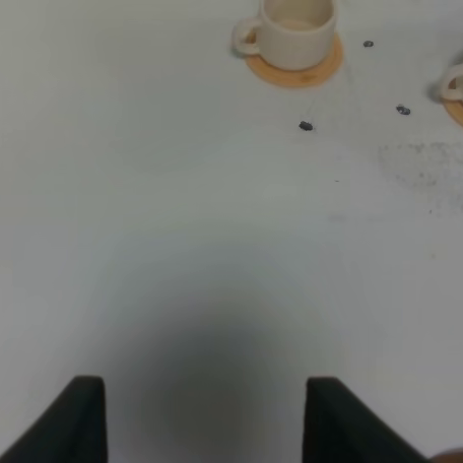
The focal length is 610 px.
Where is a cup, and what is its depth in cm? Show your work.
Pixel: (292, 29)
Endpoints: (233, 35), (333, 35)
Size in pixels = 333 − 233 = 100 px
Actual size ≈ 7.4 cm
Distance = focal length × actual size ÷ size in pixels = 610 × 7.4 ÷ 100 = 45.1 cm
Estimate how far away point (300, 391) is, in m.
0.341
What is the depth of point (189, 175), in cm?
41.7
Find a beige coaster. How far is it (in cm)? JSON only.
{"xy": [313, 76], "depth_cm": 45.8}
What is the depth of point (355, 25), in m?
0.488
